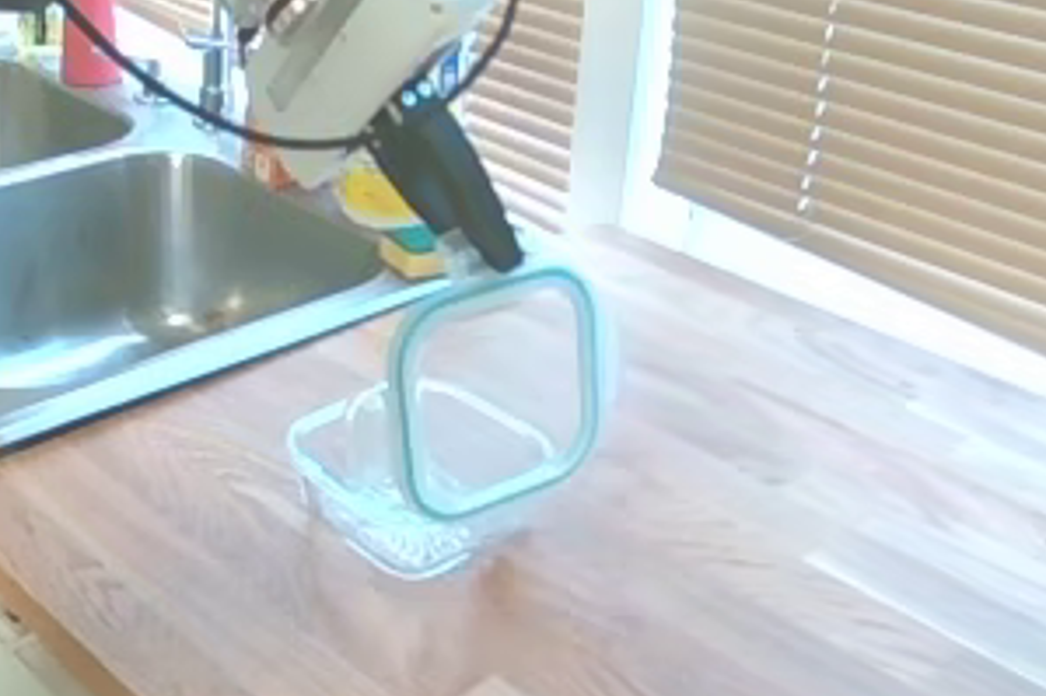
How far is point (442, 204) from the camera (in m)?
0.686
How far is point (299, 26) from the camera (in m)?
0.692
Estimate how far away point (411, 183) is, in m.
0.698
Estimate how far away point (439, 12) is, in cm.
60.2
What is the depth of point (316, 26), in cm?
68.4
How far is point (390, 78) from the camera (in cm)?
65.6
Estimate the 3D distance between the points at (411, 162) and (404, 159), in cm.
0.5
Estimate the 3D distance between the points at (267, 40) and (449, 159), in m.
0.124
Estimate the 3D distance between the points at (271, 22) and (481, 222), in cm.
14.3
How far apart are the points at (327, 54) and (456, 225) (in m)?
0.106
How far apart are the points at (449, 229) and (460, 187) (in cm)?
2.5
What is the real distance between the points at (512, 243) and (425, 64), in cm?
9.7
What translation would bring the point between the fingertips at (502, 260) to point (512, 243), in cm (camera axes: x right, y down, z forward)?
0.5, -0.8, -0.6
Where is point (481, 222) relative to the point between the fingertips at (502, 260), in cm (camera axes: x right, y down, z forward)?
-1.2, -1.8, -1.3
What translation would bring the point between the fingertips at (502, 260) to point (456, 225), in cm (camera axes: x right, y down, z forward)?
-2.3, -1.7, -0.2
